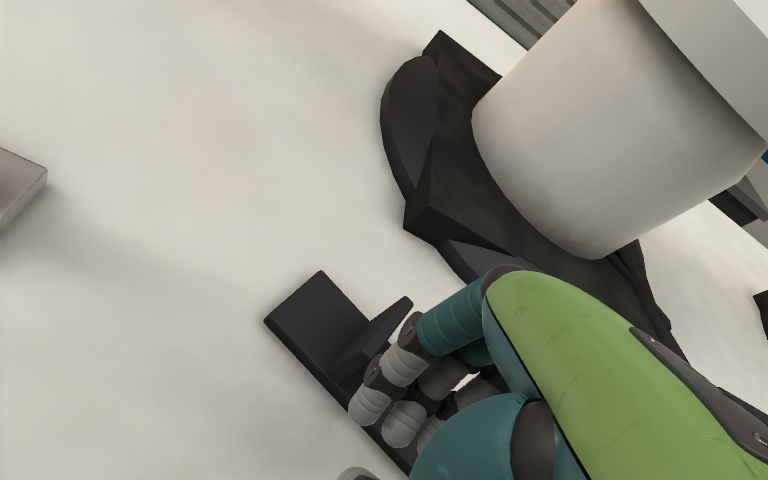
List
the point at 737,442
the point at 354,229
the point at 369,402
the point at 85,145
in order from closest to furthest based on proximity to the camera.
1. the point at 737,442
2. the point at 369,402
3. the point at 85,145
4. the point at 354,229

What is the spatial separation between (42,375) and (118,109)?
15.8cm

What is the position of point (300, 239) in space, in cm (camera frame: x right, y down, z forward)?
(-5.4, 0.0, 29.9)

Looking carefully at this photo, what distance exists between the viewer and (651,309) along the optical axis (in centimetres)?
45.3

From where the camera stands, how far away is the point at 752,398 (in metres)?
0.588

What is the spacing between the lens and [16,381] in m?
0.180

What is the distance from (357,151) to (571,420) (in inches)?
12.73

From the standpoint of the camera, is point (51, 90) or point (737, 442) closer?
point (737, 442)

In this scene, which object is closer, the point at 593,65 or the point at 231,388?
the point at 231,388

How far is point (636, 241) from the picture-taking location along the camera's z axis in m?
0.543

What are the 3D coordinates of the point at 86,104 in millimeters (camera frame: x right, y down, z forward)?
(-169, -77, 261)

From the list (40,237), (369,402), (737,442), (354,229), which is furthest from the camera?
(354,229)

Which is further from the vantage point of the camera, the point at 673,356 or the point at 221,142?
the point at 221,142

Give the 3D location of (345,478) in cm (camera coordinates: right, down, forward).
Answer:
(-1.4, 8.5, 16.4)

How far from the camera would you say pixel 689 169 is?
34.6 cm

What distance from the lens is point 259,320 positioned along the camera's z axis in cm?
25.3

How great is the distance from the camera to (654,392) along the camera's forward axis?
80 millimetres

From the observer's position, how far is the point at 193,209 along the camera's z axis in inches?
10.44

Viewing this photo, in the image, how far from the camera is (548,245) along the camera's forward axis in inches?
16.26

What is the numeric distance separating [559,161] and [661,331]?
206mm

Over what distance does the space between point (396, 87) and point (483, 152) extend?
0.104m

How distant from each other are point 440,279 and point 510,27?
147.07 inches

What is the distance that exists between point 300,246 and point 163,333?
100mm
